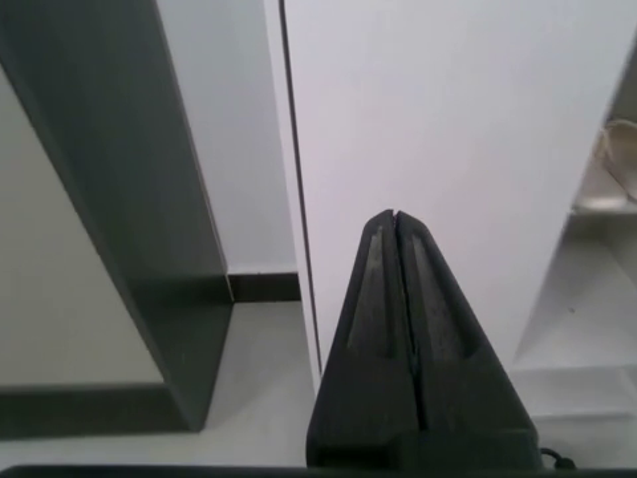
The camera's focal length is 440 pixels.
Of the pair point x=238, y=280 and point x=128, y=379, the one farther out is point x=238, y=280.
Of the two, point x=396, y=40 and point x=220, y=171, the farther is point x=220, y=171.
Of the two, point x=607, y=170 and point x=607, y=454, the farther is point x=607, y=454.
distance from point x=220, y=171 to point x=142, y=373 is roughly 31.2 centimeters
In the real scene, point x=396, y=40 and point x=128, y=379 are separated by 51.1 centimeters, point to point.
